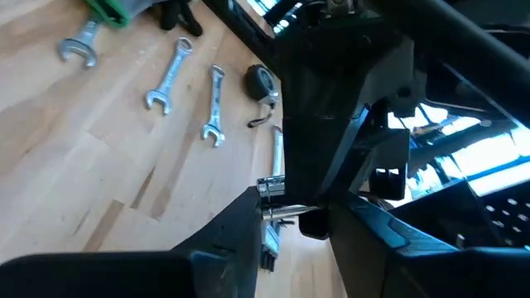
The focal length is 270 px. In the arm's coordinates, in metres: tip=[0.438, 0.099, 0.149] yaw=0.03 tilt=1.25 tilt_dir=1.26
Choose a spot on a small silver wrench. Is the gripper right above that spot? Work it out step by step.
Small silver wrench: pixel (212, 127)
Going straight down, the gripper lands at: (295, 196)
Offset right in the image ≈ 0.038 m, after correcting for the viewing angle (in raw pixels, the point is left of the landing spot)
Offset up in the image ≈ 0.186 m
Image right, in the arm's axes = (cos(yaw), sin(yaw)) = (cos(0.03), sin(0.03)) = (1.000, 0.030)
Image up, in the arm's axes = (-sin(yaw), cos(yaw)) = (-0.030, 1.000)
Move = offset right · image right + offset up · image up = 0.038 · (1.000, 0.030) + 0.186 · (-0.030, 1.000) = (0.032, 0.187) m
New position = tip + move = (0.438, 0.099) + (0.032, 0.187) = (0.470, 0.286) m
Distance to move = √(0.032² + 0.187²) = 0.190 m
Lined up (within 0.02 m)? 0.190 ≥ 0.02, so no
